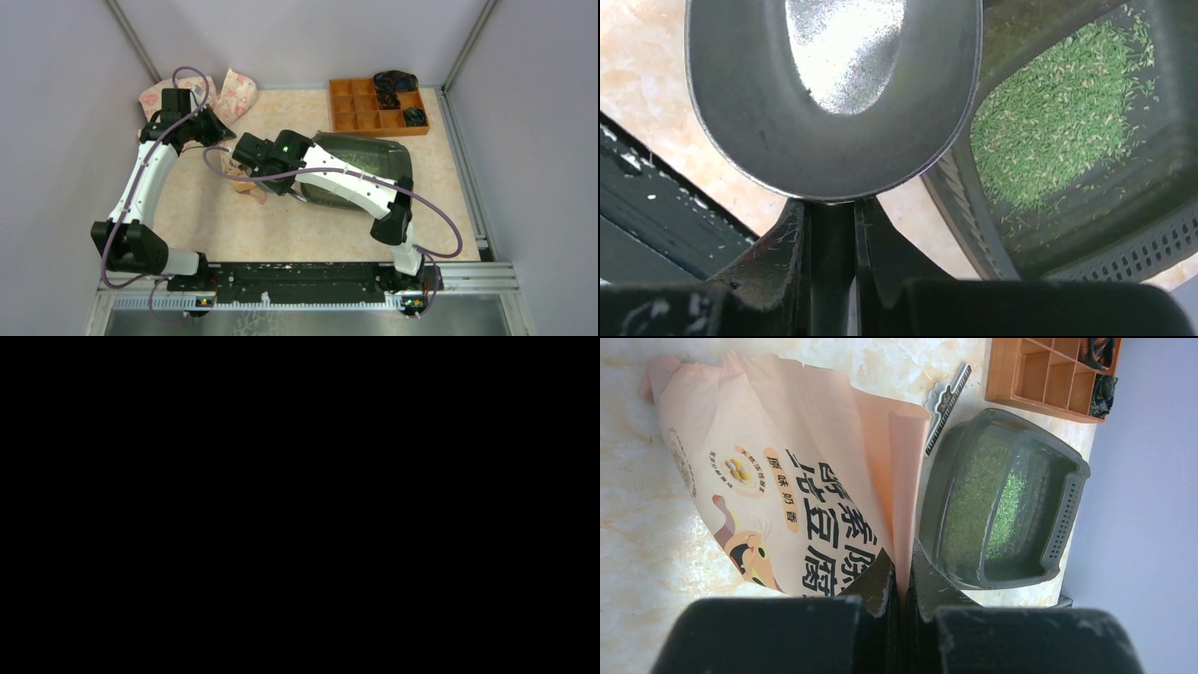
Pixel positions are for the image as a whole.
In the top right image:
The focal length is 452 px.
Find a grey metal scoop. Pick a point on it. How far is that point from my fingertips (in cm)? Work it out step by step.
Where the fingertips would meet: at (841, 196), depth ≈ 14.9 cm
Grey metal scoop: at (834, 37), depth ≈ 15.6 cm
Forward = object depth − fingertip depth = 15.6 − 14.9 = 0.7 cm
Right of the fingertips ≈ -0.3 cm
Down from the fingertips ≈ -5.4 cm
Total distance = √(forward² + right² + down²) = √(0.7² + (-0.3)² + (-5.4)²) = 5.5 cm
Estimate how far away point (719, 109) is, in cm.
13.2
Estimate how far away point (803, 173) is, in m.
0.133
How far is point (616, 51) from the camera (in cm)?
31.4
